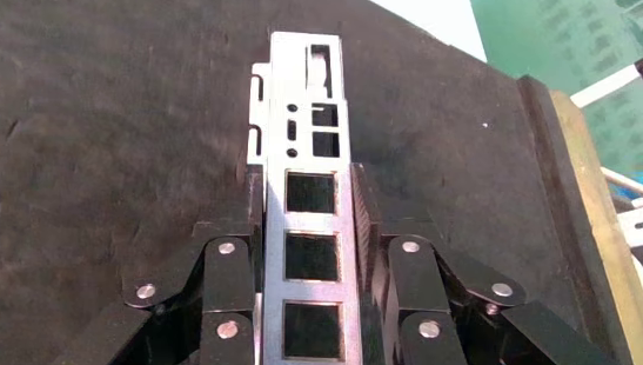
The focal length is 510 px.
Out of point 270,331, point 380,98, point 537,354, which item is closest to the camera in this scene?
point 537,354

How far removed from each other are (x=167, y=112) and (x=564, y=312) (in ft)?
0.732

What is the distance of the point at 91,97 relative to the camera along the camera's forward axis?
0.155m

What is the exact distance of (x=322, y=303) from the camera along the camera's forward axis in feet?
0.457

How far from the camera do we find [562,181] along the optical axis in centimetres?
31.3

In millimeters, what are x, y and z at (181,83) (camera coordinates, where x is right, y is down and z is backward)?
(-50, -35, -178)

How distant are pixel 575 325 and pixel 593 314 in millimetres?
13

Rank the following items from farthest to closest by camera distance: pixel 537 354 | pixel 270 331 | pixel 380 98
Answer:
pixel 380 98, pixel 270 331, pixel 537 354

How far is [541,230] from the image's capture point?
0.952 feet

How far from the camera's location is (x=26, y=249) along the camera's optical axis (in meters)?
0.127

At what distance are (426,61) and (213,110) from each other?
14.3 cm

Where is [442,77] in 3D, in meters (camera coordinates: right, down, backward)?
(0.066, -0.058, -0.288)

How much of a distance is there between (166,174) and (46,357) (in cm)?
6.4

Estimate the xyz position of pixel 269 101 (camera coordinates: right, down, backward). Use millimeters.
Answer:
(-18, -27, -170)

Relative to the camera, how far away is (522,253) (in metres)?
0.271

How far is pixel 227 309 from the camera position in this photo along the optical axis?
0.098m

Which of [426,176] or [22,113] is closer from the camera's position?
[22,113]

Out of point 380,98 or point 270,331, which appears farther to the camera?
point 380,98

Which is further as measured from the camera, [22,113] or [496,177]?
[496,177]

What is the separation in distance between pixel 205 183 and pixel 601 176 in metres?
0.280

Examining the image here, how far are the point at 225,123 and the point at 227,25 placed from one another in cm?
4.5

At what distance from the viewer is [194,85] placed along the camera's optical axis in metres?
0.181

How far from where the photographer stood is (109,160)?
15.1 centimetres
